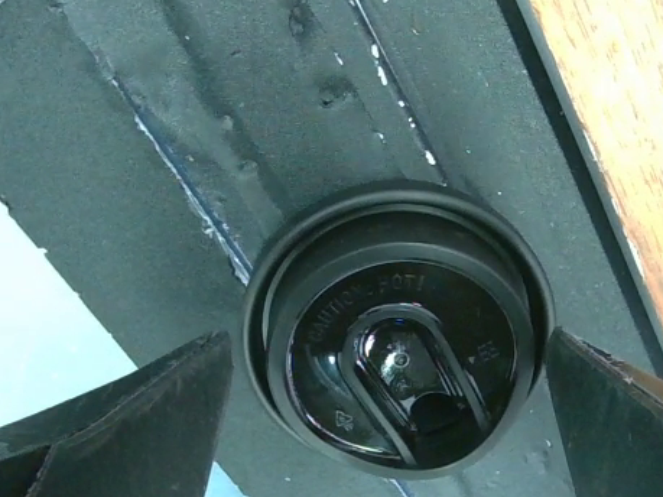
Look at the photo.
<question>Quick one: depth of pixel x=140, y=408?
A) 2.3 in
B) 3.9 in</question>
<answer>B</answer>
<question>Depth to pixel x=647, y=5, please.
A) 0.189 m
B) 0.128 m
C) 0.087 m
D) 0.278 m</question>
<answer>B</answer>
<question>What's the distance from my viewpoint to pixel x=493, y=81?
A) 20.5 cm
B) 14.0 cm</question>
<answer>B</answer>
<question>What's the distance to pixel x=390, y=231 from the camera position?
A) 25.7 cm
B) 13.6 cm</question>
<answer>B</answer>
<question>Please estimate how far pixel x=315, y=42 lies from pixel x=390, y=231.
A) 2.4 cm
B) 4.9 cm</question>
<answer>B</answer>
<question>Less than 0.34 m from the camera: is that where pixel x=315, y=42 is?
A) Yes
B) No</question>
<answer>A</answer>
